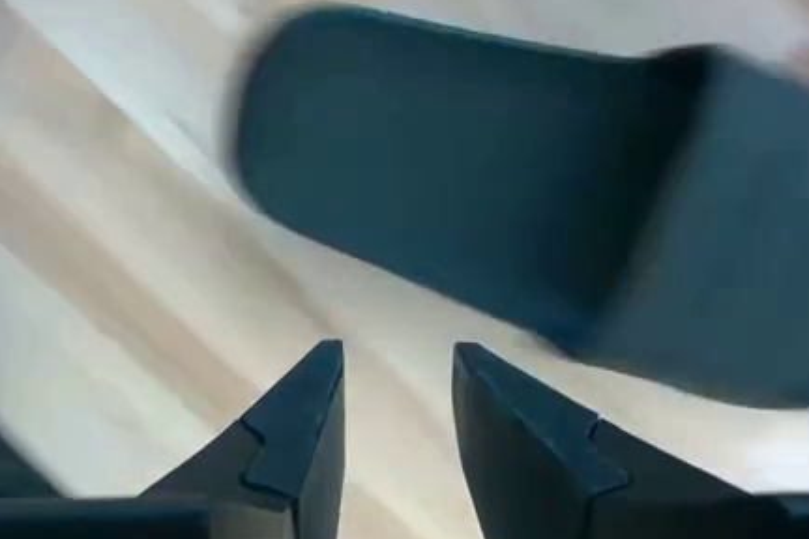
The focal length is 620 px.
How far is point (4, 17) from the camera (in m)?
0.235
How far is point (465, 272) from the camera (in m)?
0.216
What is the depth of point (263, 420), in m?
0.074
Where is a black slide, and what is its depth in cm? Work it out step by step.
Pixel: (721, 238)
Edge pixels: (561, 349), (644, 59)
Apparent span = sqrt((644 - 561)^2 + (349 - 59)^2) = 302 px
True span ≈ 10.0 cm
Distance = focal length * true span / apparent span = 620 * 10.0 / 302 = 20.5 cm
